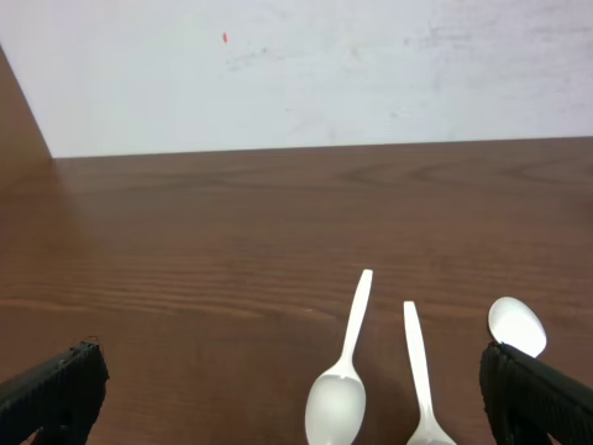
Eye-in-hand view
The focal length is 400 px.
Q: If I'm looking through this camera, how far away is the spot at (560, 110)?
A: 54.1 cm
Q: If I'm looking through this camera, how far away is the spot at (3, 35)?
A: 59.8 cm
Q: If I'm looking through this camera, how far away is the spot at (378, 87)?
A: 55.7 cm
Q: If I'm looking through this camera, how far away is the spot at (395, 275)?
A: 36.5 cm
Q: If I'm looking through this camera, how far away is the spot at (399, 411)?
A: 25.7 cm
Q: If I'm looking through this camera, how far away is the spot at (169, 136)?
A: 65.0 cm
